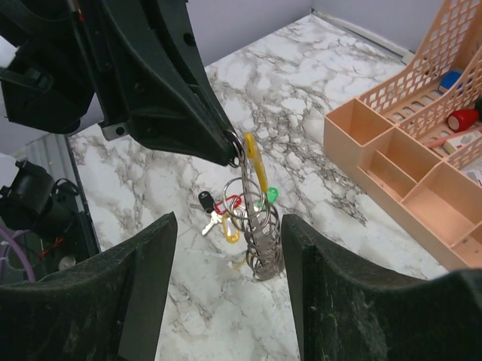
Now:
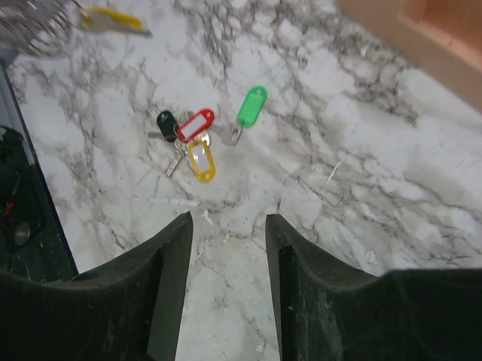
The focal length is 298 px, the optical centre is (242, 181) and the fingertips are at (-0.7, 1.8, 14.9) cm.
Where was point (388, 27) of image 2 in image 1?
[352, 170]
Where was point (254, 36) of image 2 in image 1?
[271, 157]
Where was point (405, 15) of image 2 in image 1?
[360, 167]
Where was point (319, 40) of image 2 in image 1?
[312, 168]
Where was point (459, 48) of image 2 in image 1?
[387, 188]
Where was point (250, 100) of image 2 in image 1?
[267, 195]
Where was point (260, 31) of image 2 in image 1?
[275, 155]
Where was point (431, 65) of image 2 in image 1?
[373, 194]
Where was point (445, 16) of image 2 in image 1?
[380, 171]
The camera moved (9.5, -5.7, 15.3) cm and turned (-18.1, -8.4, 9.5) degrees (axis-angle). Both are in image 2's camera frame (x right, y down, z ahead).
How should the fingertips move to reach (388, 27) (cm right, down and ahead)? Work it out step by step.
In image 1: (352, 170)
Lens distortion: small, but the shift is too small to rely on once the turn is undone
Depth by eye ~ 25.5 cm
Right of the camera ~ 12.8 cm
Down from the camera ~ -13.4 cm
From the fingertips = (right, down, depth) - fingertips = (12.8, -13.4, 25.5) - (-0.7, 1.8, 14.9) = (13.5, -15.2, 10.6) cm
Between the fingers? no
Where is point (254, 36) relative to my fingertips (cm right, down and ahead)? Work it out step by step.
In image 1: (271, 157)
Lens distortion: small
Corrected for the turn = (271, 157) rotated by (18.1, 8.4, -9.5) degrees = (307, 46)
Parallax in x = 307 - 254 = 53 px
Pixels from centre = 307 - 242 = 65 px
Depth = (focal length * move right - pixels from centre * move ahead) / parallax = (298 * 9.5 - 65 * 15.3) / 53 = (2831 - 994.5) / 53 = 1836.5 / 53 = 34.7 cm
Right of the camera ~ 1.4 cm
Down from the camera ~ -17.1 cm
From the fingertips = (right, down, depth) - fingertips = (1.4, -17.1, 34.7) - (-0.7, 1.8, 14.9) = (2.1, -18.9, 19.8) cm
Between the fingers? no
